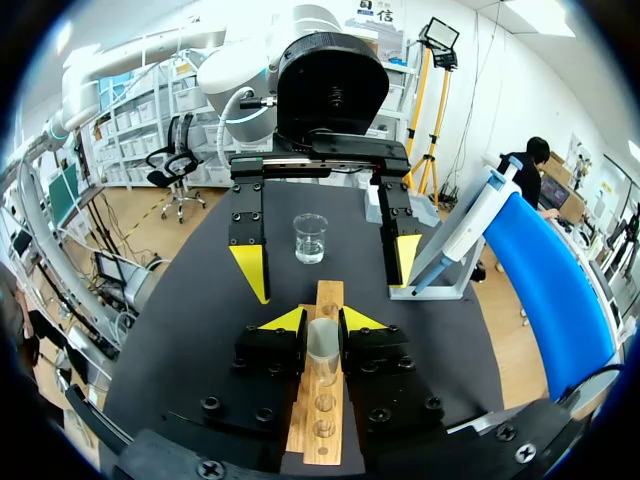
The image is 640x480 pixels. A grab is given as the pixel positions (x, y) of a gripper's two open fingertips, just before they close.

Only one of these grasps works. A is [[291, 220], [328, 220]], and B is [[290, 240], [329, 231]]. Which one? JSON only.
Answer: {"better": "B", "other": "misses"}

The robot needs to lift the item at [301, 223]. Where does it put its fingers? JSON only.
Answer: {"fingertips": [[288, 235], [331, 236]]}

